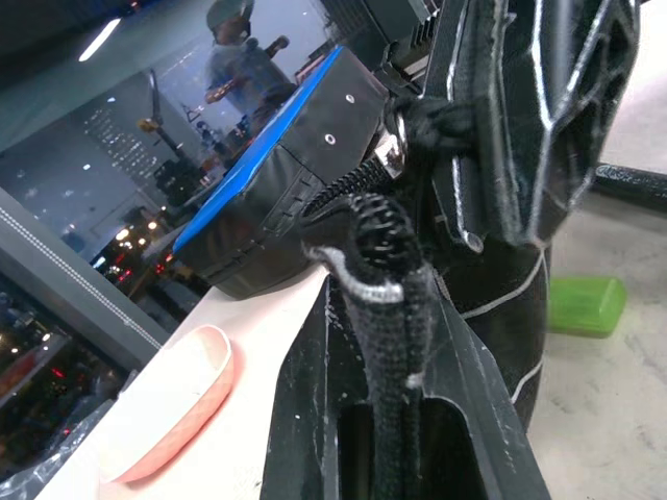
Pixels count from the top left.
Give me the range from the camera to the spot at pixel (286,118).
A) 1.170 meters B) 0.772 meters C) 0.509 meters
C

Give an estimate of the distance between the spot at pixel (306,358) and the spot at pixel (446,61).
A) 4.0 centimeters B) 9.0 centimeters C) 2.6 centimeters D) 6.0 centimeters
D

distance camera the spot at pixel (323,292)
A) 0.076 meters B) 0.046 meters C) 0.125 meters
A

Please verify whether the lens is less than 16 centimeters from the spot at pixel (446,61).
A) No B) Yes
B

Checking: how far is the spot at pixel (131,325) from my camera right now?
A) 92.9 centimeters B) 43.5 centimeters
A

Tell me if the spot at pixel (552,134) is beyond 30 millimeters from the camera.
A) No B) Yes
B

